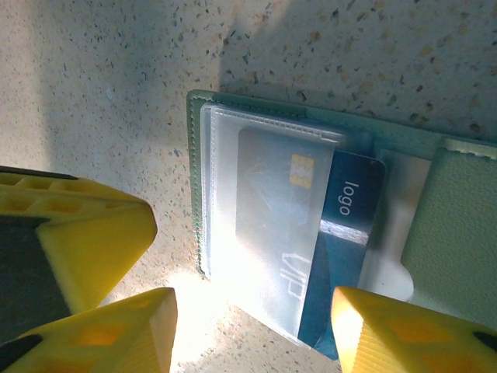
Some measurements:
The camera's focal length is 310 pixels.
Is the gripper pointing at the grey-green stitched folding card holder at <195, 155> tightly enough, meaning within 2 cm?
No
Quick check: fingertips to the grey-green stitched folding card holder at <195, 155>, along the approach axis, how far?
7.2 cm
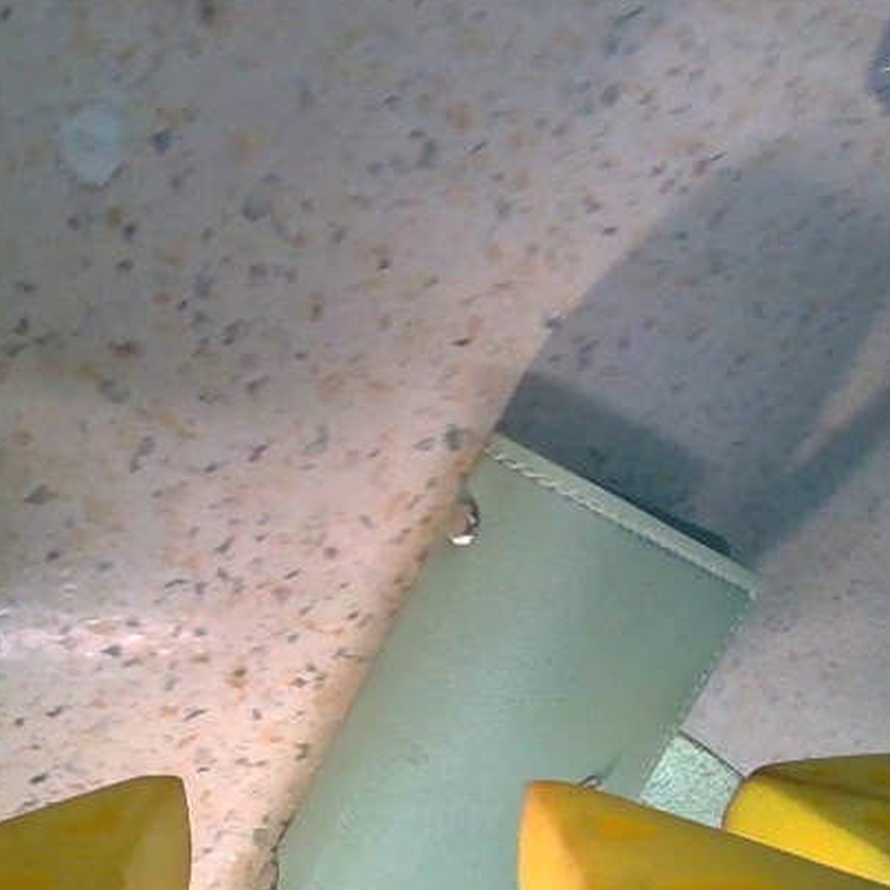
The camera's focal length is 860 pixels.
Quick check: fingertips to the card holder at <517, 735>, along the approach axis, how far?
4.6 cm
